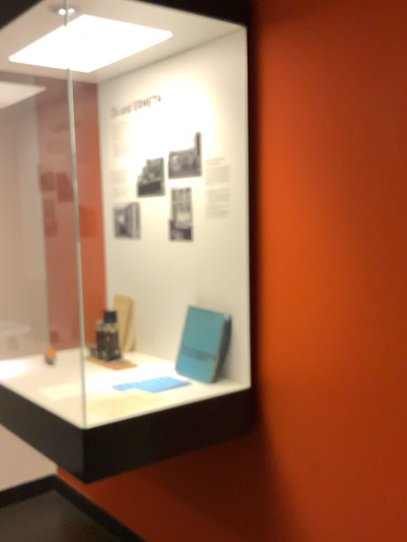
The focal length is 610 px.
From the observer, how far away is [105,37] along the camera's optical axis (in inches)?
74.0

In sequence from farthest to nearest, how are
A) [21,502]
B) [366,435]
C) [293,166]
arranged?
1. [21,502]
2. [293,166]
3. [366,435]

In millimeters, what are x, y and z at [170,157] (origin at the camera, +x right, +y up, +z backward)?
(-118, 403, -2175)

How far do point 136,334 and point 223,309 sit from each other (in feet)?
1.95

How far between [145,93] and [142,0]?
2.28 feet

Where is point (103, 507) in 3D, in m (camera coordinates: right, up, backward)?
(-0.46, -1.09, -2.78)

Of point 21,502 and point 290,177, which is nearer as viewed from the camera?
point 290,177

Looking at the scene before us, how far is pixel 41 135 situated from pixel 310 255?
1841 millimetres

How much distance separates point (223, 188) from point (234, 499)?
1043mm

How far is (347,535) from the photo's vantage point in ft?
5.45

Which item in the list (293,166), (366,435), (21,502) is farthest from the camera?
(21,502)

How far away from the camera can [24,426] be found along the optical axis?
75.1 inches

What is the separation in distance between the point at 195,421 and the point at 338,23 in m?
1.16

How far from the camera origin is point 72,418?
1652 millimetres

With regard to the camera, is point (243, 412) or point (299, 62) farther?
point (243, 412)

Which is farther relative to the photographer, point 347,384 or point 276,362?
point 276,362

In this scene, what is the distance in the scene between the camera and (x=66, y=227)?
297cm

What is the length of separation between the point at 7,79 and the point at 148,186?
0.98 meters

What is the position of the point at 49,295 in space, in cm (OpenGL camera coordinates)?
(-80, -13, -316)

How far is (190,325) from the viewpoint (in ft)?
6.63

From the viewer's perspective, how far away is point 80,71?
2338 mm

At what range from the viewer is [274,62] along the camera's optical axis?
1751 millimetres

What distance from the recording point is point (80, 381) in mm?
1977
